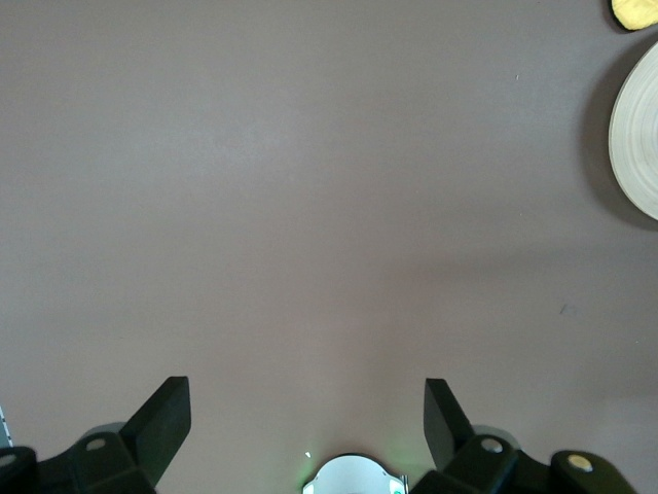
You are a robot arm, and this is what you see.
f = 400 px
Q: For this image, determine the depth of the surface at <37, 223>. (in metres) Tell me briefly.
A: 0.674 metres, roughly.
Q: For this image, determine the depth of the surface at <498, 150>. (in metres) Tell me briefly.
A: 0.614 metres, roughly.
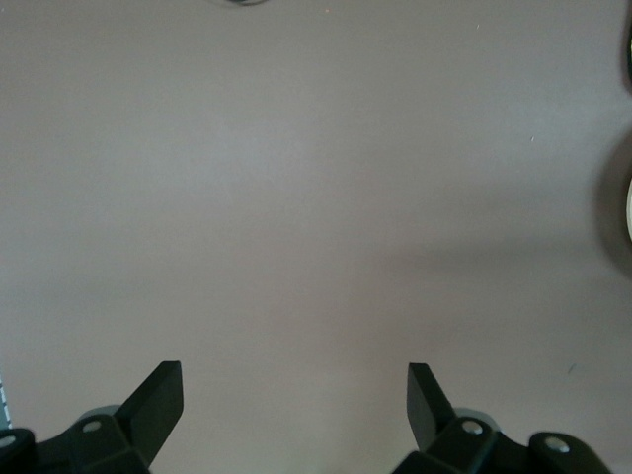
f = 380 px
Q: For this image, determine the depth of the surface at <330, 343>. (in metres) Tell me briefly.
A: 0.654 metres, roughly.
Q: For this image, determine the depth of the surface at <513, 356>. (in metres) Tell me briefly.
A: 0.629 metres, roughly.
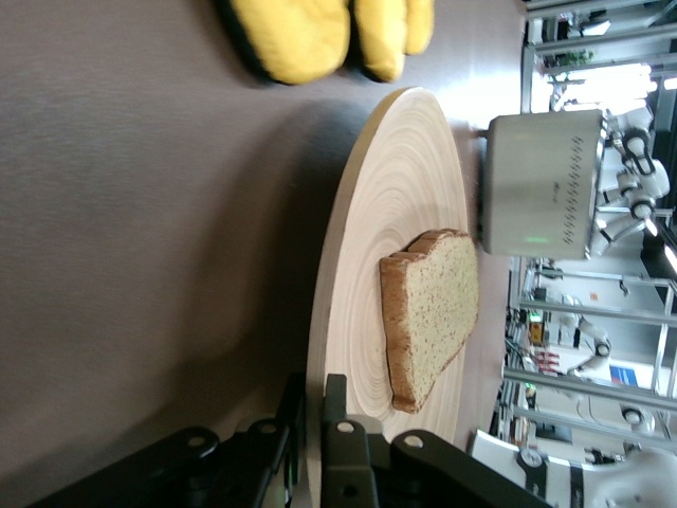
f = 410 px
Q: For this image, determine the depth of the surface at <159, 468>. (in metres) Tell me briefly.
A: 0.099 metres, roughly.
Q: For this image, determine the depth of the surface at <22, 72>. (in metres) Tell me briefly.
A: 0.099 metres, roughly.
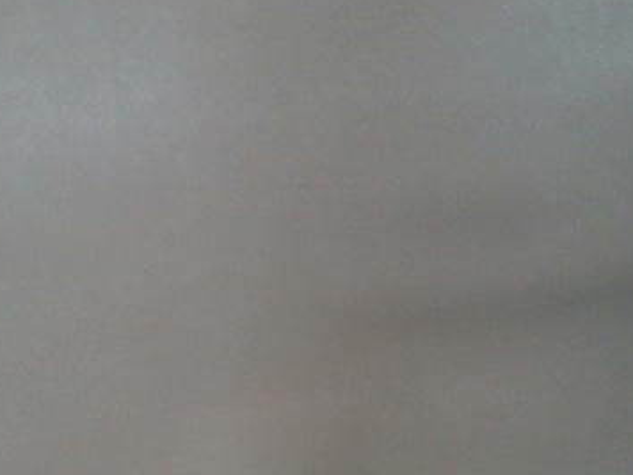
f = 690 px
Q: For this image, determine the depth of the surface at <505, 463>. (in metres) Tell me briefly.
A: 0.695 metres, roughly.
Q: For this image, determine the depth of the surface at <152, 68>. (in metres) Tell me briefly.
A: 0.619 metres, roughly.
